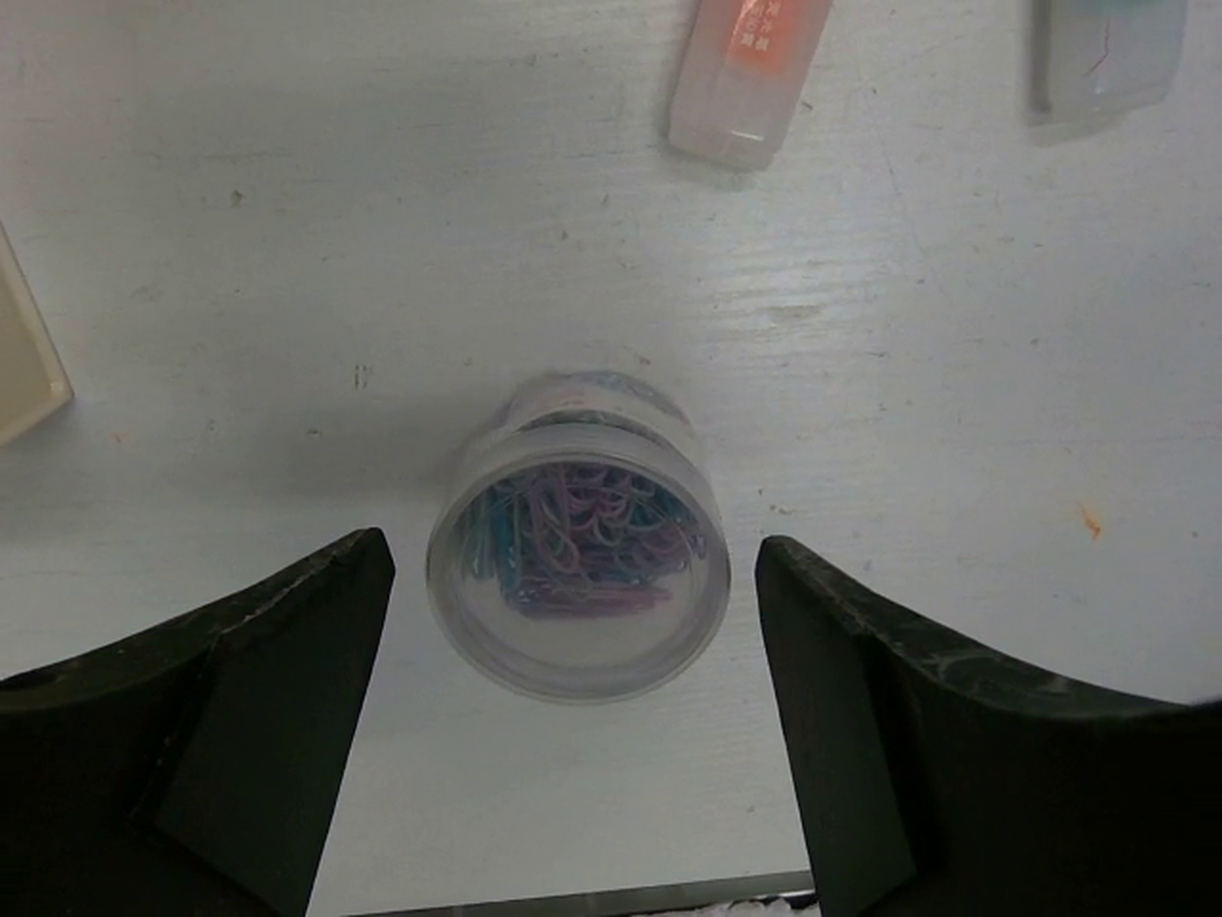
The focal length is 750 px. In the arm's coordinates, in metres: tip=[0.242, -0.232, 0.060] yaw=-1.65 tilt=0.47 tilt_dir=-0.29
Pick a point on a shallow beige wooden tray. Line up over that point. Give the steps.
Shallow beige wooden tray: at (35, 386)
Spot straight below the gripper: (568, 535)
Error right in the image ≈ -0.115 m
Error up in the image ≈ 0.026 m
Image right, in the arm's axes = (cos(yaw), sin(yaw)) = (cos(-1.65), sin(-1.65)) = (-0.079, -0.997)
Image up, in the arm's axes = (-sin(yaw), cos(yaw)) = (0.997, -0.079)
Move = error right * image right + error up * image up = -0.115 * (-0.079, -0.997) + 0.026 * (0.997, -0.079) = (0.035, 0.113) m
New position = tip + move = (0.242, -0.232) + (0.035, 0.113) = (0.277, -0.119) m
Distance to move = sqrt(0.035^2 + 0.113^2) = 0.118 m
Lined up to begin with (within 0.02 m)? 0.118 >= 0.02, so no
